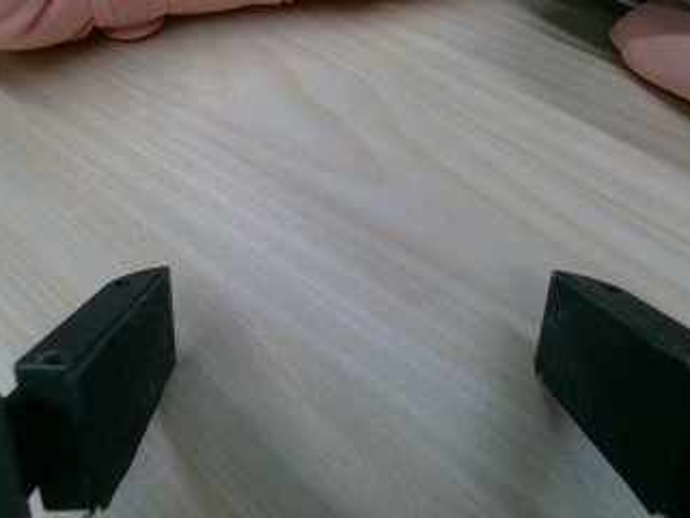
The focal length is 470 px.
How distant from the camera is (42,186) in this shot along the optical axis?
121 millimetres

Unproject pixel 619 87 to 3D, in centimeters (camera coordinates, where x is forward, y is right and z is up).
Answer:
(15.3, 8.6, 5.4)

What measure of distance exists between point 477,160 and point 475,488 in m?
0.084

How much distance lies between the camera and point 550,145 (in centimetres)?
13.9

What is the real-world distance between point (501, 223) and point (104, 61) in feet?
0.434

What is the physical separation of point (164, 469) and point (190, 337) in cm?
2.8

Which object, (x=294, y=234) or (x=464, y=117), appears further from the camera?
(x=464, y=117)

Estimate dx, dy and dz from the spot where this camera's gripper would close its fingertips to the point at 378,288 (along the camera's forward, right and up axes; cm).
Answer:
(0.0, 0.8, -0.1)

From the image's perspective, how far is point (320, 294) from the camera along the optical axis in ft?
0.365

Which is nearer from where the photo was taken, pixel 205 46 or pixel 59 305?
pixel 59 305

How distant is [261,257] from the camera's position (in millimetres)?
115

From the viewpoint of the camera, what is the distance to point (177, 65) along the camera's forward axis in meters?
0.147

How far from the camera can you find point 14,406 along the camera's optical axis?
5.5 centimetres

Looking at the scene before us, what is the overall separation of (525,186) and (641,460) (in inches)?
3.06

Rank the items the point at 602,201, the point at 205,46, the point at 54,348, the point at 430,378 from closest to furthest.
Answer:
the point at 54,348 → the point at 430,378 → the point at 602,201 → the point at 205,46

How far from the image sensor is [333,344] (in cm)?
10.5

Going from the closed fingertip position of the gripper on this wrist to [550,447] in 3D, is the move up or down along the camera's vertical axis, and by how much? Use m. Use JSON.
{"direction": "down", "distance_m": 0.032}

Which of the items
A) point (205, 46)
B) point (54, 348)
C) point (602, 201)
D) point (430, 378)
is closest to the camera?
point (54, 348)

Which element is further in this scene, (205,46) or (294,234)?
(205,46)

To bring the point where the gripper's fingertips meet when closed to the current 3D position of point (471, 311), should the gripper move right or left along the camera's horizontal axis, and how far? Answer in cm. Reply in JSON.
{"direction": "right", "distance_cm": 2.9}

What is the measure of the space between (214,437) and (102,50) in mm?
130

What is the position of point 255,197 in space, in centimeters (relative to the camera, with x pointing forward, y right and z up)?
(12.4, -2.4, 1.6)

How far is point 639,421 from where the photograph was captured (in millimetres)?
70

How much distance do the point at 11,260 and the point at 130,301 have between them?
64mm

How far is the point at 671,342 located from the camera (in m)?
0.067

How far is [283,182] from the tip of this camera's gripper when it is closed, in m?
0.035

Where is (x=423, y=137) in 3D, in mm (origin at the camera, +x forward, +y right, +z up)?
(138, 22, 35)
